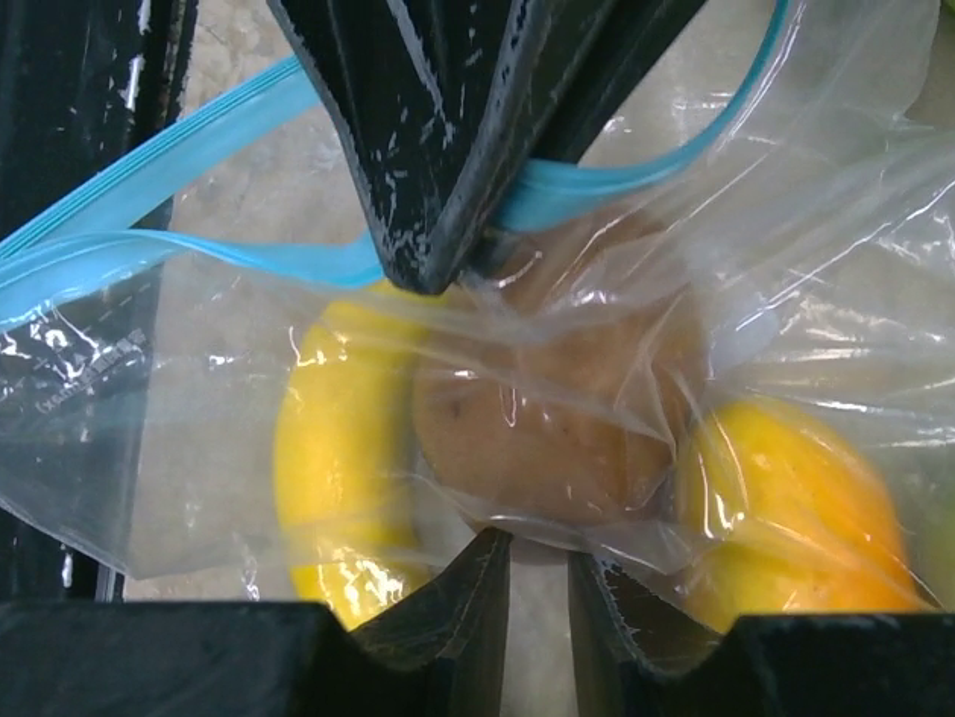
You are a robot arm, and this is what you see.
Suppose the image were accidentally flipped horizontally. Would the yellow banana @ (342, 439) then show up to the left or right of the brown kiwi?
right

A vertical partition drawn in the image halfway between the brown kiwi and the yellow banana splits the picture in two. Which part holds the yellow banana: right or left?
left

